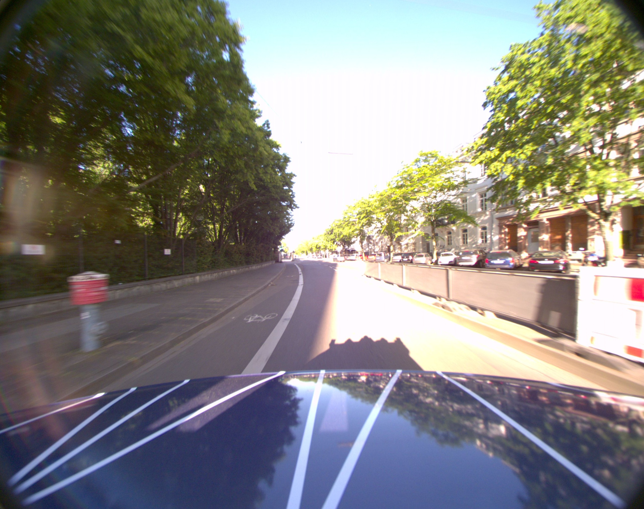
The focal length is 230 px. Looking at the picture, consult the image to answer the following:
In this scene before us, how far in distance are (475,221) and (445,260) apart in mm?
4553

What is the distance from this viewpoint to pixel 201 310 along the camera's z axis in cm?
693

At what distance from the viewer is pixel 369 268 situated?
12346mm

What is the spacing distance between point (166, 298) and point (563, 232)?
27179 millimetres

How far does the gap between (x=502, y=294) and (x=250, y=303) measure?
768 cm

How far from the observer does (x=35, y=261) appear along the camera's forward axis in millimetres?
5922

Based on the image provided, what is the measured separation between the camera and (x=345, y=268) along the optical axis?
2257cm

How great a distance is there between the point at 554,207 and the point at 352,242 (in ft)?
168

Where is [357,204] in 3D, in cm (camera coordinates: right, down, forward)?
(514, -784, 3368)

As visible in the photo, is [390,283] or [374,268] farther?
[374,268]

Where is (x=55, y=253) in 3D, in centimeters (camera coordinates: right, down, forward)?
(-846, -11, 715)

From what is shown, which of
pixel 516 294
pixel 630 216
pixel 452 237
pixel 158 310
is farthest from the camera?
pixel 452 237

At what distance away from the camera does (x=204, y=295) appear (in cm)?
955

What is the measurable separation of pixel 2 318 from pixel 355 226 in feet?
144

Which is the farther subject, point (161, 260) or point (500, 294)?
point (161, 260)

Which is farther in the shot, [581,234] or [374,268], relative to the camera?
[581,234]

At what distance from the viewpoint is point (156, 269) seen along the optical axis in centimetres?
1126

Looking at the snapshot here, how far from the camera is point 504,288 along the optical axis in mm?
4149

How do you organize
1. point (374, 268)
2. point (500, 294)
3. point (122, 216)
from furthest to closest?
point (374, 268), point (122, 216), point (500, 294)

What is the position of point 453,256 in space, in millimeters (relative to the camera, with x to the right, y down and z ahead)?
(13134, -23, 22826)

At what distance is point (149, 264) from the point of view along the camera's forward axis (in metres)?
9.89

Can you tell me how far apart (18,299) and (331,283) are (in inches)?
425

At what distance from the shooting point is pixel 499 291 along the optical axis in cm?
422
